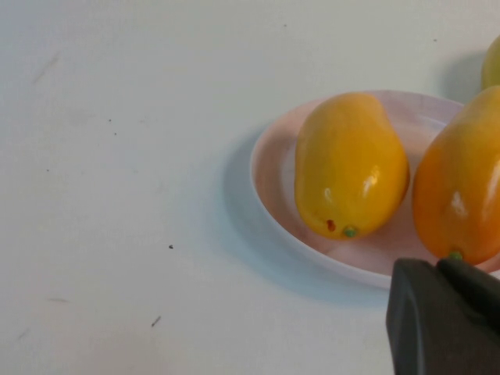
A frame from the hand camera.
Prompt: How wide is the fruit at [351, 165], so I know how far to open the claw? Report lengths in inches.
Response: 2.5 inches.

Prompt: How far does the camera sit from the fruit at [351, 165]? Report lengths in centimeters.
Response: 24.4 centimeters.

